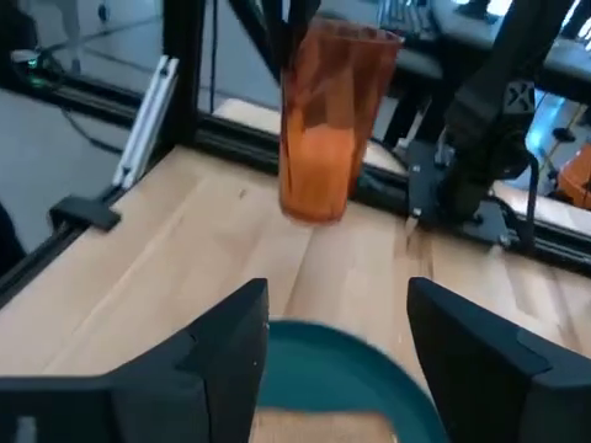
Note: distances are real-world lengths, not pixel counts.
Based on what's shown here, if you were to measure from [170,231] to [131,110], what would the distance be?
216mm

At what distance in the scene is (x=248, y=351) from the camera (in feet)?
0.262

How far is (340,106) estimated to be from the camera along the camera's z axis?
31.3cm

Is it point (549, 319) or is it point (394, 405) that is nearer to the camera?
point (394, 405)

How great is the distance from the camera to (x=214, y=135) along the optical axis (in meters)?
0.514

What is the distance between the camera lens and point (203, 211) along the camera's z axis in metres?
0.421

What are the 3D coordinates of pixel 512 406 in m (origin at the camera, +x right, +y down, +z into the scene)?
(0.034, 0.029, 0.060)

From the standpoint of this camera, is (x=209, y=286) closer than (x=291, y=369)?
No

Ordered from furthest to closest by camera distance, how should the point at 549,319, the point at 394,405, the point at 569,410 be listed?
the point at 549,319
the point at 394,405
the point at 569,410

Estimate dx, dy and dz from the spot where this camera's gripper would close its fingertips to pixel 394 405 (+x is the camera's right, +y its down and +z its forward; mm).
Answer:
(53, 105, 157)

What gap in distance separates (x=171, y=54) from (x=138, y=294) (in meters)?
0.267

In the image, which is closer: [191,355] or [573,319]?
[191,355]

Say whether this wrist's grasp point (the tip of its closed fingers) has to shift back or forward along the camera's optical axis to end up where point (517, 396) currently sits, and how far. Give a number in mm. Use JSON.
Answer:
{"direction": "back", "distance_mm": 49}

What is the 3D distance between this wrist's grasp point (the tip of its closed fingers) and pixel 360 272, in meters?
0.297

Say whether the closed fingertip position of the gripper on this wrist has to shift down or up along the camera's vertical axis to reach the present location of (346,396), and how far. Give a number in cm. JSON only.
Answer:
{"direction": "down", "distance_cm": 10.0}

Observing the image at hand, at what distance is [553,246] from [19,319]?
551mm

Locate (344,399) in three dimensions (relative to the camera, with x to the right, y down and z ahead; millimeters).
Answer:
(33, 121, 268)

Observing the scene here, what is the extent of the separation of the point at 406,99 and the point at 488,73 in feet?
1.601

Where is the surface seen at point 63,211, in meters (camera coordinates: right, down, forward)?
(-0.210, -0.009, 0.364)

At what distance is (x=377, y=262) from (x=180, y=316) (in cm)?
20.5

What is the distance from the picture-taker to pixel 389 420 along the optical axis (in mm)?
261

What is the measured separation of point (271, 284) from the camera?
36.2 cm

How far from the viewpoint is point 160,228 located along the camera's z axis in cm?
38.8

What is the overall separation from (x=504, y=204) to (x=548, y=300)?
13.7cm

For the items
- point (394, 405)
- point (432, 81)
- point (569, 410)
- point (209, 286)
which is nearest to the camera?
point (569, 410)

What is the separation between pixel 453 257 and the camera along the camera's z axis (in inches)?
17.67

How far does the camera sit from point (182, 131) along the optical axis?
493 mm
